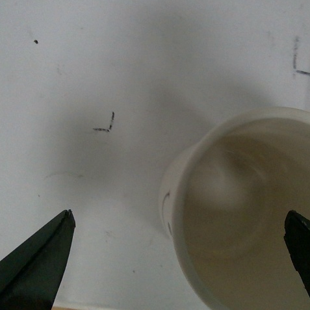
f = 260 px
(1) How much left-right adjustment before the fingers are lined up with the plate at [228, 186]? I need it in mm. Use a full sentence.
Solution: The sideways correction needed to align the end effector with the plate at [228, 186] is 47 millimetres right.
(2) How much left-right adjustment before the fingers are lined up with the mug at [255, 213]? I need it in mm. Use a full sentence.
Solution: The sideways correction needed to align the end effector with the mug at [255, 213] is 66 millimetres right.
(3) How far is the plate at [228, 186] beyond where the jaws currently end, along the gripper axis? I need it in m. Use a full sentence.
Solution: Projected onto the approach axis, the distance from the fingertips to the plate at [228, 186] comes to 0.072 metres.
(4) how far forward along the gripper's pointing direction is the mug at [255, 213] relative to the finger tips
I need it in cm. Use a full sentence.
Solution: For the fingertips to be even with the mug at [255, 213], the arm must advance 6.2 centimetres.
